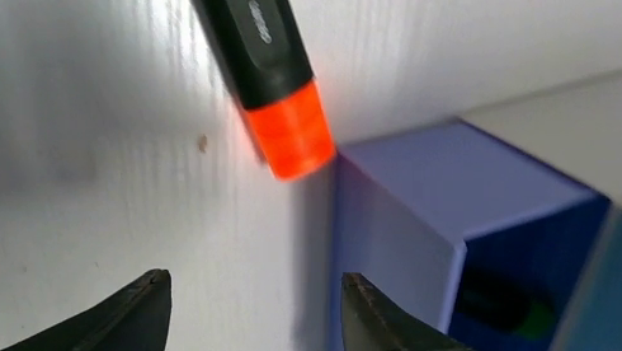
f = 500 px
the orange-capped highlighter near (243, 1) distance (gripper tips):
8.4 centimeters
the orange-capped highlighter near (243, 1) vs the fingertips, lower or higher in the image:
higher
